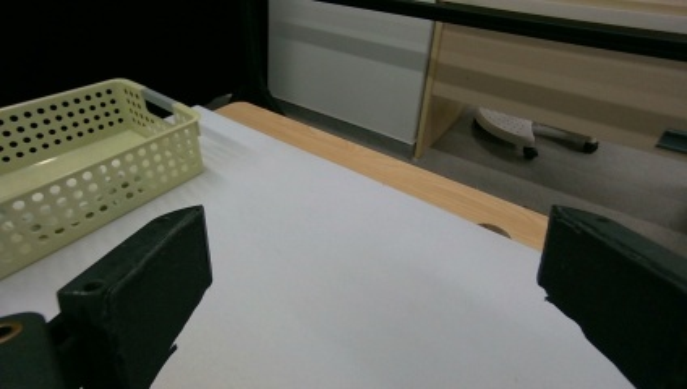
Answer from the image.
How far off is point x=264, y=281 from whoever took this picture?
0.35 m
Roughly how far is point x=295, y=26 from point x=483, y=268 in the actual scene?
1.58 m
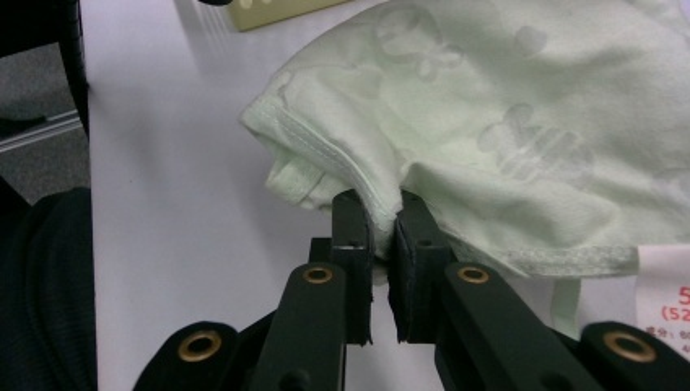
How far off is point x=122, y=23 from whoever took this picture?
0.28 m
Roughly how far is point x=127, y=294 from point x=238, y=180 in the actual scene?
0.07 m
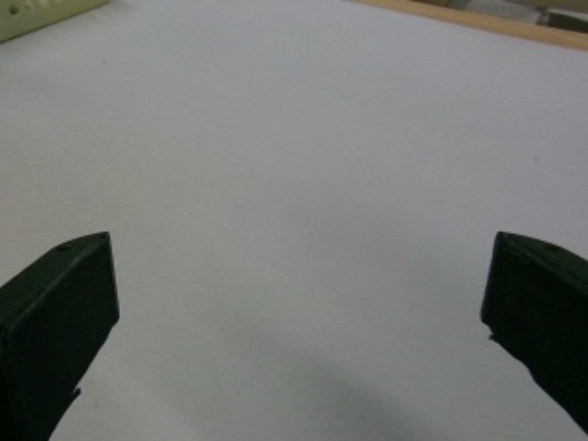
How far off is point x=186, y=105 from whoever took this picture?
0.27 m
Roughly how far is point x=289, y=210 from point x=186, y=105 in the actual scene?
0.12 m
